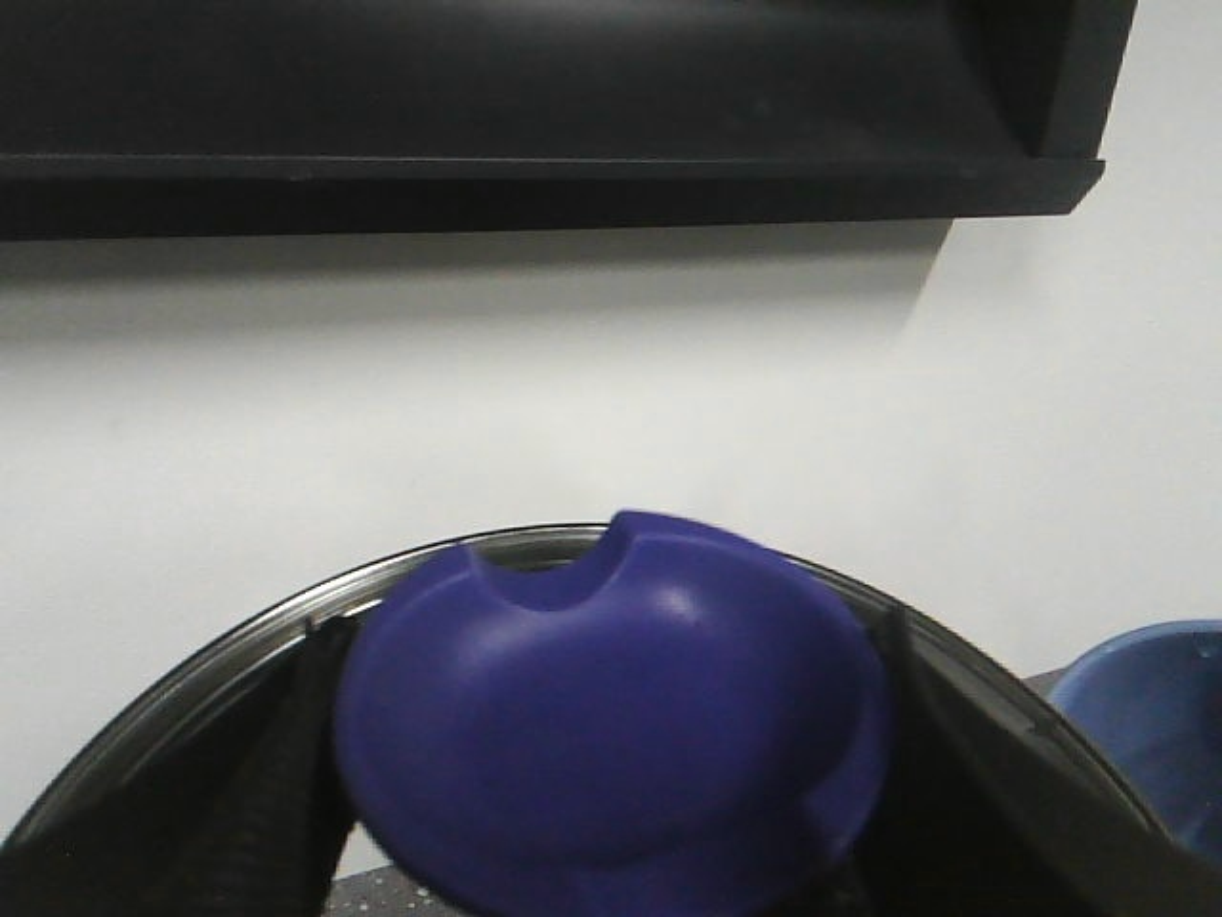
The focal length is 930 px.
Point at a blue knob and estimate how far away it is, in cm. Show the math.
Location: (642, 726)
Edge pixels: (337, 714), (888, 714)
Size in pixels = 888 - 337 = 551 px
Actual size ~ 4.9 cm
Depth = focal length * actual size / size in pixels = 930 * 4.9 / 551 = 8.3 cm
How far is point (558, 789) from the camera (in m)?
0.09
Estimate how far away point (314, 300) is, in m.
0.35
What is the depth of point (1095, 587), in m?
0.61
